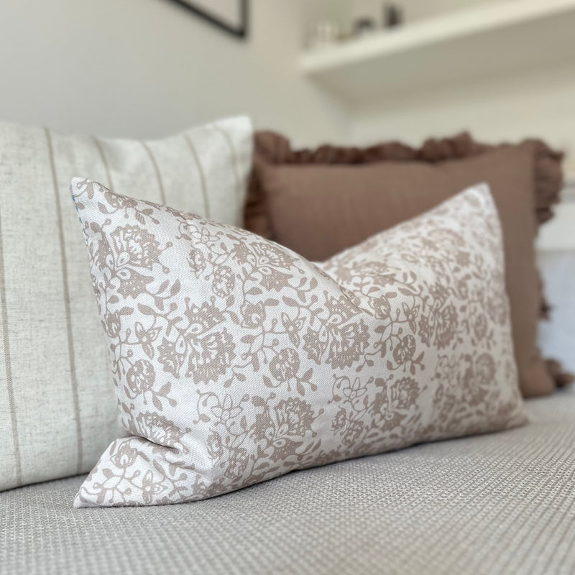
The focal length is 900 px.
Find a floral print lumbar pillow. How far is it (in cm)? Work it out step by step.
Location: (291, 344)
Endpoints: (111, 362), (507, 323)
Size in pixels = √((507 − 111)² + (362 − 323)²) = 398 px
Physical size ≈ 44.0 cm
Depth = focal length × physical size ÷ size in pixels = 900 × 44.0 ÷ 398 = 99.5 cm
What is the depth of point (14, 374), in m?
1.062
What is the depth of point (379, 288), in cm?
105.9
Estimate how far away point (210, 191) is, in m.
1.304
